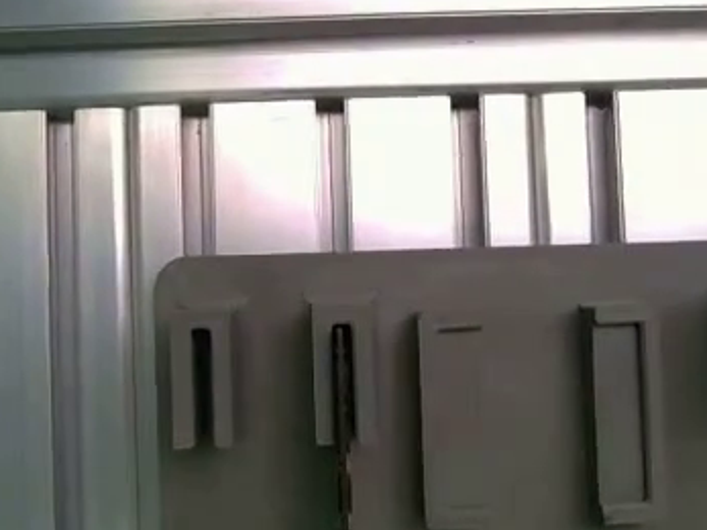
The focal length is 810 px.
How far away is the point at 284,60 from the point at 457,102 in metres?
0.05

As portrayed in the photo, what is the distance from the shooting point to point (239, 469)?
0.23 metres

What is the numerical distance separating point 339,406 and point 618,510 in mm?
81

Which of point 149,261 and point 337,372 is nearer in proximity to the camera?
point 337,372

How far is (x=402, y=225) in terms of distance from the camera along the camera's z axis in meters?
0.24

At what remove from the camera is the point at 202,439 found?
21.1 centimetres

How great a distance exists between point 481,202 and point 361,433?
7.7 centimetres

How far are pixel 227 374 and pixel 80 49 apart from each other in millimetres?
108

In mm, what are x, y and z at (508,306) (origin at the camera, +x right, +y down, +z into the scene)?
(44, 12, 231)

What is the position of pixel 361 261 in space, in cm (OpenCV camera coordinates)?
(0.2, -0.1, 23.0)

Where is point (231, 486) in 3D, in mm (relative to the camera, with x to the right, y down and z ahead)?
(-34, 62, 226)

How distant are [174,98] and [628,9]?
137 millimetres

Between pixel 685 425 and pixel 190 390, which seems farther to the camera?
pixel 685 425

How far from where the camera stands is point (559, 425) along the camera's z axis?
23.1cm

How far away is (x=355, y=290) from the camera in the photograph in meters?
0.23

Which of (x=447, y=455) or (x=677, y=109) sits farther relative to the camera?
(x=677, y=109)

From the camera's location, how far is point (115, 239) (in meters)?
0.23

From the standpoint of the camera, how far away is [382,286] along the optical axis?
230 mm

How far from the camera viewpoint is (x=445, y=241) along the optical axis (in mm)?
236

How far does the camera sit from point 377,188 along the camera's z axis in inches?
9.31

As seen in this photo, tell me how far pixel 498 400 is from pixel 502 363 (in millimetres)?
10
